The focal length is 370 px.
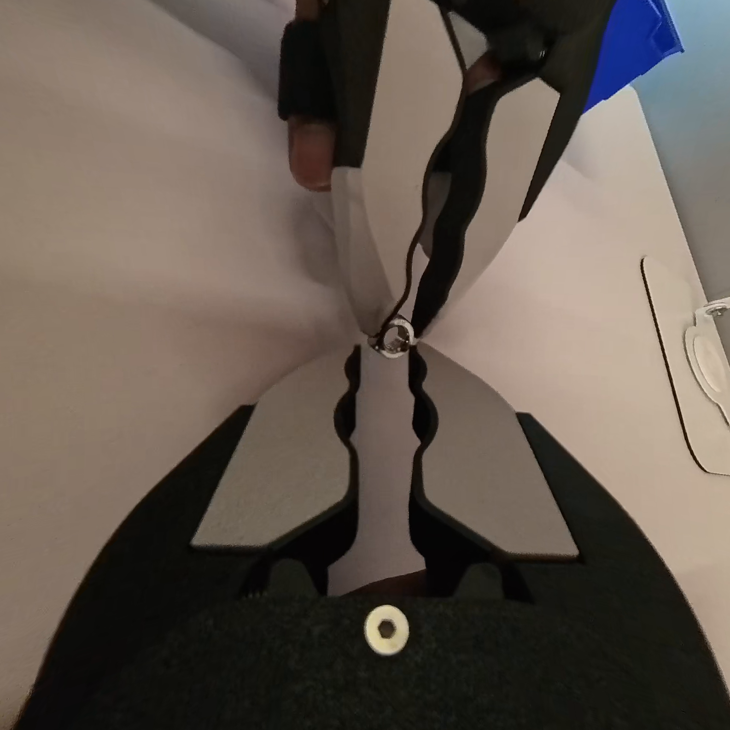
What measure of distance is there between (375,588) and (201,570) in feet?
0.32

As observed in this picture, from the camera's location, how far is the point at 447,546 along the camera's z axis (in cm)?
6.9

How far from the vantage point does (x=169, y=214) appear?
14.0cm

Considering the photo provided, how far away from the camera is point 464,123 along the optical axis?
0.12m

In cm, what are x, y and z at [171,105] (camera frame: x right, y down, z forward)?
(-7.6, -10.3, 15.3)

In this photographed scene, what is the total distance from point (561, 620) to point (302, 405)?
0.216ft

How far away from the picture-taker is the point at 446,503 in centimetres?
6.8

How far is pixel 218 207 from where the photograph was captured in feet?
0.49

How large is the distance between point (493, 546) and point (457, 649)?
0.062 ft

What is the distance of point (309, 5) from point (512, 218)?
0.09 meters

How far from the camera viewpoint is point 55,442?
106 mm

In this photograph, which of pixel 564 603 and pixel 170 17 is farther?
pixel 170 17

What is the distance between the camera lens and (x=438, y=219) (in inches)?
5.23

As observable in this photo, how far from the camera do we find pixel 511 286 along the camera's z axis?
23.9 cm

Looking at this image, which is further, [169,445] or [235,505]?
[169,445]

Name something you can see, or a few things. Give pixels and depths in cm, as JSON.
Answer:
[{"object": "blue bin", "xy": [631, 23], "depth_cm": 23.8}]

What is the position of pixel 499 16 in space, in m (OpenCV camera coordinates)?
(0.038, -0.099, 0.104)

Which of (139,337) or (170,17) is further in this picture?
(170,17)
